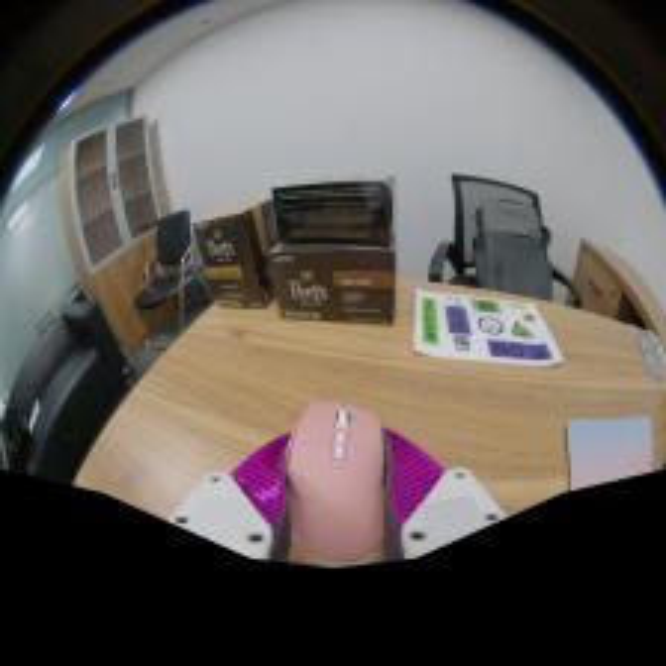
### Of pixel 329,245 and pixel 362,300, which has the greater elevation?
pixel 329,245

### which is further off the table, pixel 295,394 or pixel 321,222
pixel 321,222

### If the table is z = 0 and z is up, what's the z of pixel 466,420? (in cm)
0.0 cm

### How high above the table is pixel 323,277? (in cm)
6.6 cm

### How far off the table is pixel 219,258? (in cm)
8.9 cm

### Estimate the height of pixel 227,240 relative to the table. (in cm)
11.5 cm

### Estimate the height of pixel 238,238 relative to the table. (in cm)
11.6 cm

